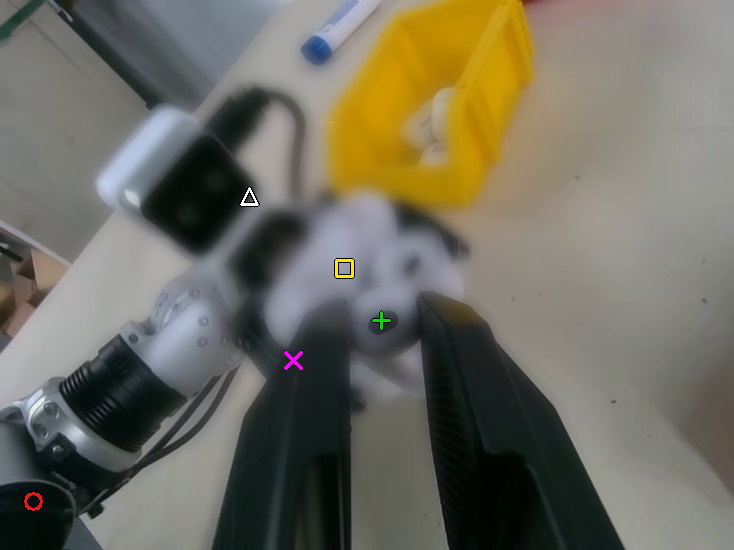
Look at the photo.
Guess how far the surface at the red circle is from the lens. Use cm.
21.5
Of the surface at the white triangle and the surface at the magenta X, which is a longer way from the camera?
surface at the white triangle
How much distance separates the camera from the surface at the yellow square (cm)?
13.5
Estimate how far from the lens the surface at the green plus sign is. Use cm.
9.9
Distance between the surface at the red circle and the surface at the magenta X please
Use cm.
22.4
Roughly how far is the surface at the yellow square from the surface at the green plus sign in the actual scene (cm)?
3.9
